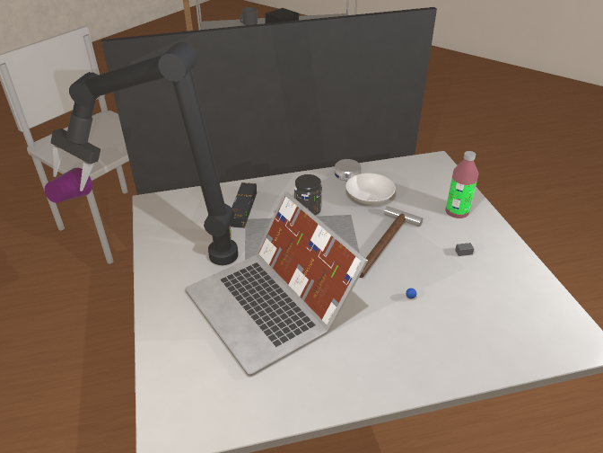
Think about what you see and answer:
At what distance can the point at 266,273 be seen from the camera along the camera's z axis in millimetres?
1402

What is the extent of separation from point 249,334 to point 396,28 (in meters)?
1.161

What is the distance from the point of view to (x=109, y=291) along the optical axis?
224.5cm

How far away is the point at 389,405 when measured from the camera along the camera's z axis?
3.675ft

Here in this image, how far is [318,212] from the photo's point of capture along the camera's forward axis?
1606 millimetres

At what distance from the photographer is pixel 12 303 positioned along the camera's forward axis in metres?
2.193

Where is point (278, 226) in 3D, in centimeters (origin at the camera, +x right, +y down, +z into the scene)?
(-6.0, 0.1, 140.3)

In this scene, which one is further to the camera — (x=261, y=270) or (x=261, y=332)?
(x=261, y=270)

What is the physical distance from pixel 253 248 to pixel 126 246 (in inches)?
46.34

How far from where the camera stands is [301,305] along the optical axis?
4.326 feet

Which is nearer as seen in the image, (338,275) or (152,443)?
(152,443)

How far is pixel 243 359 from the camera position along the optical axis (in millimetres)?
1194

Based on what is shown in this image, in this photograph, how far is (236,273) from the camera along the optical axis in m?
1.402

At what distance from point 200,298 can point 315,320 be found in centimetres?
29.1

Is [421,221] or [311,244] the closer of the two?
[311,244]

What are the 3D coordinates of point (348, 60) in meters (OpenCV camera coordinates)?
(0.160, -0.563, 1.847)

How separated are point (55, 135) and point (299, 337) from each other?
80.7cm
